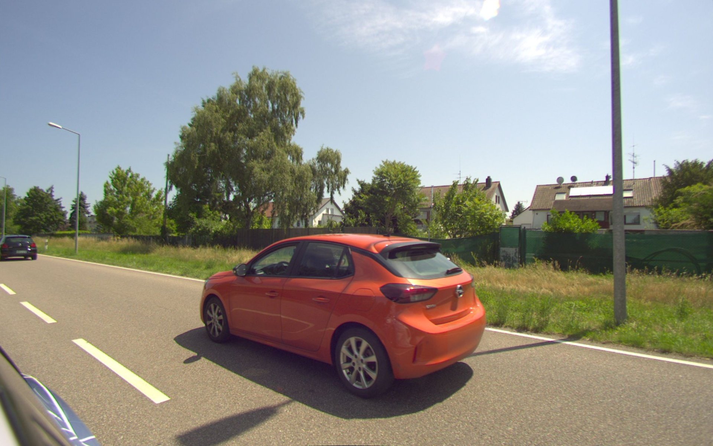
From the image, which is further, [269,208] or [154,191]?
[154,191]

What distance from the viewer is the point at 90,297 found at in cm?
857

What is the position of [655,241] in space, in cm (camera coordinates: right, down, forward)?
(1101, 67, 1337)

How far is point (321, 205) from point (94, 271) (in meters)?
19.3

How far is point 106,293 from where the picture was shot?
952 centimetres

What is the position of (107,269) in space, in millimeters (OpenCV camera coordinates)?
(-11147, 2105, 16932)

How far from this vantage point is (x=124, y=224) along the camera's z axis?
4829cm

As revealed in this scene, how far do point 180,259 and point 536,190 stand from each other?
156 ft

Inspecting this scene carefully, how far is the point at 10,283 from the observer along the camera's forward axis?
38.3 feet

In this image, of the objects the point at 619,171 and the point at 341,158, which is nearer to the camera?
the point at 619,171

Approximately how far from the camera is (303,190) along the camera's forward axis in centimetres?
2754

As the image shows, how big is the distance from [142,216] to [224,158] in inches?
1115

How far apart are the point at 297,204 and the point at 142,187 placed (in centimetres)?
3246

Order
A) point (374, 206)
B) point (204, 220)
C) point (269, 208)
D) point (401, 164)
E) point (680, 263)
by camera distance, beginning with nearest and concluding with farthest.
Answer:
point (680, 263) < point (374, 206) < point (401, 164) < point (269, 208) < point (204, 220)

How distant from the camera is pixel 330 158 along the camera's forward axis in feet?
102

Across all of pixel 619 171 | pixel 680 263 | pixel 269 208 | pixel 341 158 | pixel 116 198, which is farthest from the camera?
pixel 116 198

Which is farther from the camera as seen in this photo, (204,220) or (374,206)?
(204,220)

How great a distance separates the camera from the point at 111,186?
51.0 m

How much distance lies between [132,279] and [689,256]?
19.0 meters

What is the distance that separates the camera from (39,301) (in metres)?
8.36

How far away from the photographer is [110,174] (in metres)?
53.0

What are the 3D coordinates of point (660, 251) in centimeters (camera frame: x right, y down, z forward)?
(1099, 104, 1318)

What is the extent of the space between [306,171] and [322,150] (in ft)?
14.3
